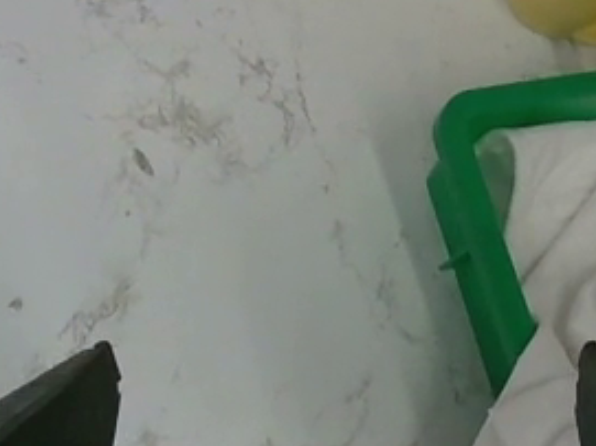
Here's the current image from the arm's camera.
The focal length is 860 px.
Question: Say which is more distant from the camera: pixel (27, 110) or pixel (546, 383). Use a full sentence.
Answer: From the camera's viewpoint, the farther of pixel (27, 110) and pixel (546, 383) is pixel (27, 110).

Question: does pixel (436, 361) exceed 900 millimetres in distance from the camera
Answer: No.

Question: If you measured straight from pixel (104, 29) to pixel (319, 332) with a ruler, what would you get (millimeters)? No need to be exact. Use a full sentence.
Answer: Going straight from pixel (104, 29) to pixel (319, 332) covers 169 millimetres.

Question: What's the spatial distance between pixel (100, 9) and pixel (163, 77) (millimeters)? No need to be exact. Use a full sentence.
Answer: The distance from pixel (100, 9) to pixel (163, 77) is 43 millimetres.

Question: Report the point-to-point distance between pixel (27, 110) and pixel (546, 383). Answer in millimeters. No need to be exact. Use a full sentence.
Answer: Pixel (27, 110) and pixel (546, 383) are 244 millimetres apart.

Question: From the camera's point of view, is pixel (163, 77) more than 300 millimetres away?
Answer: Yes.

Question: Work out how far pixel (100, 9) is from the camera's viewpoint. Answer in millimeters. No need to be exact. Use a full sentence.
Answer: The distance from the camera to pixel (100, 9) is 402 millimetres.

